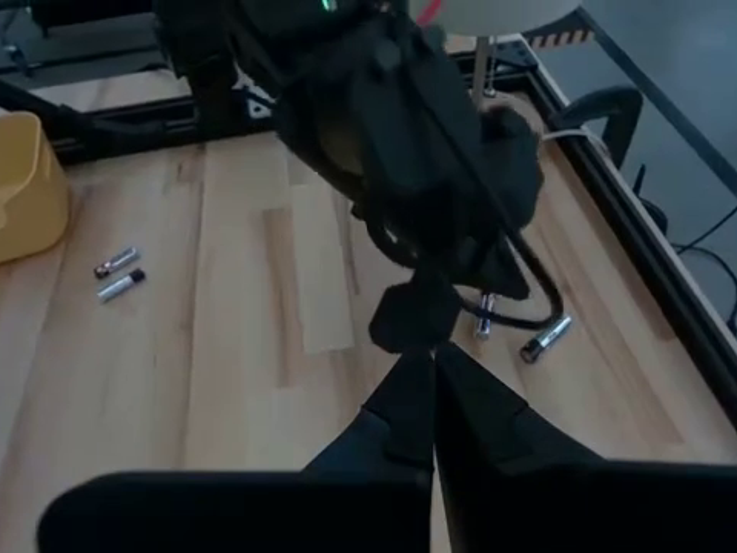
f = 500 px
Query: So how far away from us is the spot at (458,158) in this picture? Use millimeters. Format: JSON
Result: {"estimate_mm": 233}
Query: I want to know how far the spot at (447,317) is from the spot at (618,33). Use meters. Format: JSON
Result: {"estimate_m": 2.508}
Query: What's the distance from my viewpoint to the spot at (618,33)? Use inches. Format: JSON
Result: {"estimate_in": 88.8}
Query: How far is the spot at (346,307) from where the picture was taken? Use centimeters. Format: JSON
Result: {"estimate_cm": 42.9}
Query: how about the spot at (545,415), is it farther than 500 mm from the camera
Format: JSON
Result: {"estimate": false}
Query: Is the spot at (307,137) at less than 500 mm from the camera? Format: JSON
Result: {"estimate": true}
